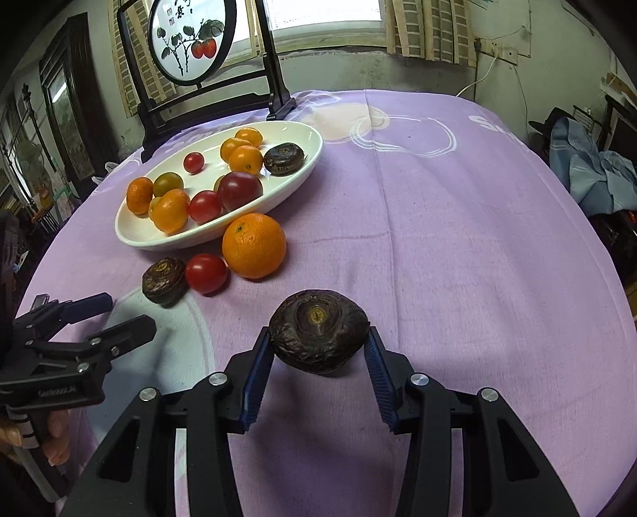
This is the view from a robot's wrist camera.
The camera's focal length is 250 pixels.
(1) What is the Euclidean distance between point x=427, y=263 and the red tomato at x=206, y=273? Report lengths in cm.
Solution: about 15.1 centimeters
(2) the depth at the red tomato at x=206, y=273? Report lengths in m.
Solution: about 0.154 meters
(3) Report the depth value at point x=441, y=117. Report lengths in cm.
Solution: about 31.2 centimeters
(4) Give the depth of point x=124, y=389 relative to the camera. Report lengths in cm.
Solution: about 12.2 centimeters
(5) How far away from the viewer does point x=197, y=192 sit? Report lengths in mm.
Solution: about 254 millimeters
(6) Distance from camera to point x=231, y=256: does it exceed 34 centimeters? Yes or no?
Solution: no
